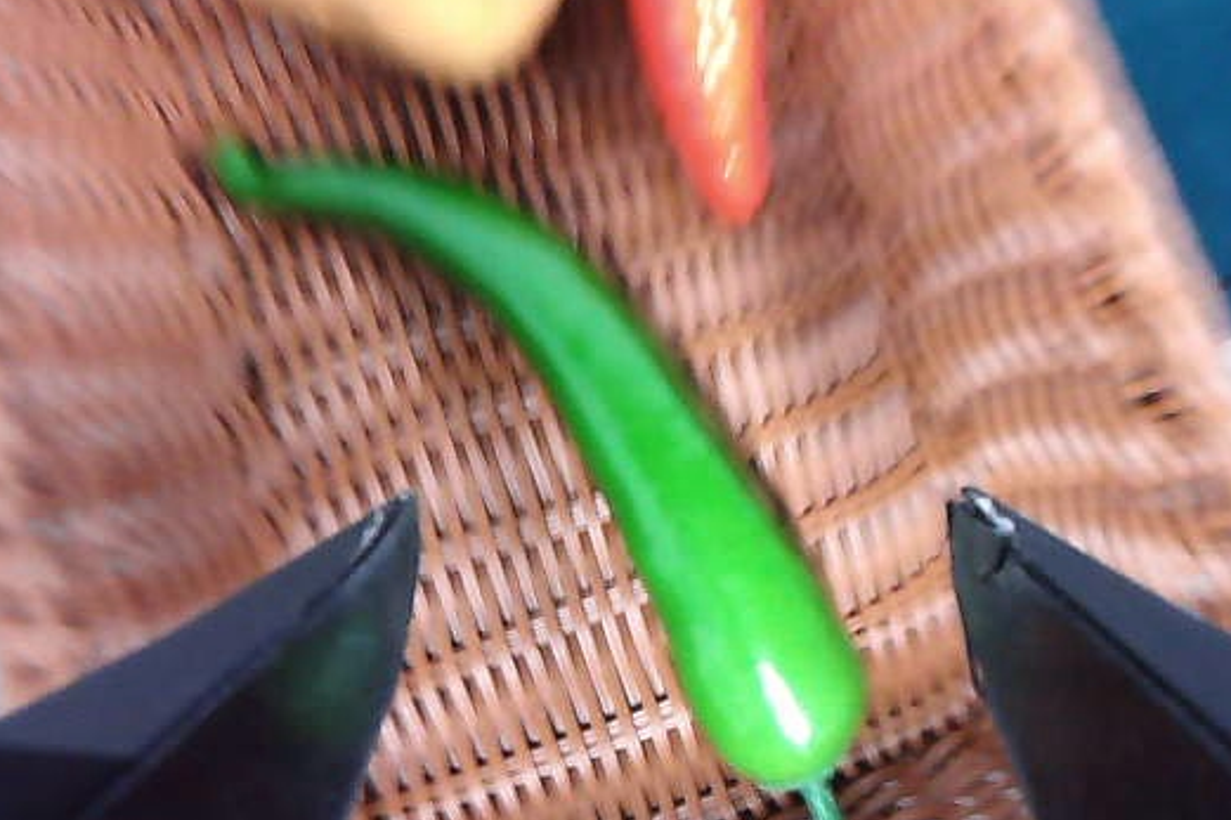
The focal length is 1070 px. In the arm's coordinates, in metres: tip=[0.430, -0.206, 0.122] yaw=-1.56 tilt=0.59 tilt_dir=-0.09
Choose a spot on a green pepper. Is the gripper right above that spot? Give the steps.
Green pepper: at (627, 407)
Spot straight below the gripper: (665, 537)
Error right in the image ≈ -0.007 m
Error up in the image ≈ 0.024 m
Image right, in the arm's axes = (cos(yaw), sin(yaw)) = (cos(-1.56), sin(-1.56)) = (0.011, -1.000)
Image up, in the arm's axes = (-sin(yaw), cos(yaw)) = (1.000, 0.011)
Move = error right × image right + error up × image up = -0.007 × (0.011, -1.000) + 0.024 × (1.000, 0.011) = (0.024, 0.007) m
New position = tip + move = (0.430, -0.206) + (0.024, 0.007) = (0.454, -0.199) m
Distance to move = √(0.024² + 0.007²) = 0.025 m
Lined up (within 0.02 m)? 0.025 ≥ 0.02, so no
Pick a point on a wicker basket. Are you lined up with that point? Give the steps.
Wicker basket: at (1026, 313)
Spot straight below the gripper: (665, 537)
Error right in the image ≈ 0.067 m
Error up in the image ≈ 0.041 m
Image right, in the arm's axes = (cos(yaw), sin(yaw)) = (cos(-1.56), sin(-1.56)) = (0.011, -1.000)
Image up, in the arm's axes = (-sin(yaw), cos(yaw)) = (1.000, 0.011)
Move = error right × image right + error up × image up = 0.067 × (0.011, -1.000) + 0.041 × (1.000, 0.011) = (0.042, -0.067) m
New position = tip + move = (0.430, -0.206) + (0.042, -0.067) = (0.472, -0.273) m
Distance to move = √(0.042² + (-0.067)²) = 0.079 m
Lined up (within 0.02 m)? 0.079 ≥ 0.02, so no
